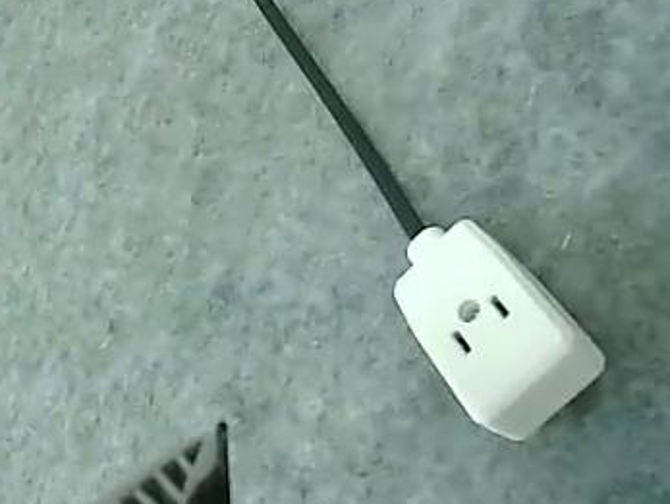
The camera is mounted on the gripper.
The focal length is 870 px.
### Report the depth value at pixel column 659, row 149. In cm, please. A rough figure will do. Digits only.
21

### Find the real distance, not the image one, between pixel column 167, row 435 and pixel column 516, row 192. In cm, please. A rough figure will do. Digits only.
13

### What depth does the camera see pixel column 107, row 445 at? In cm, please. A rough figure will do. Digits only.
29

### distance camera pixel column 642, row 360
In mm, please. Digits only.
196

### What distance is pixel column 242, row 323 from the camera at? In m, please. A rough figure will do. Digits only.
0.27

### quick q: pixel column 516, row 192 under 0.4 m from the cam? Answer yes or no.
yes

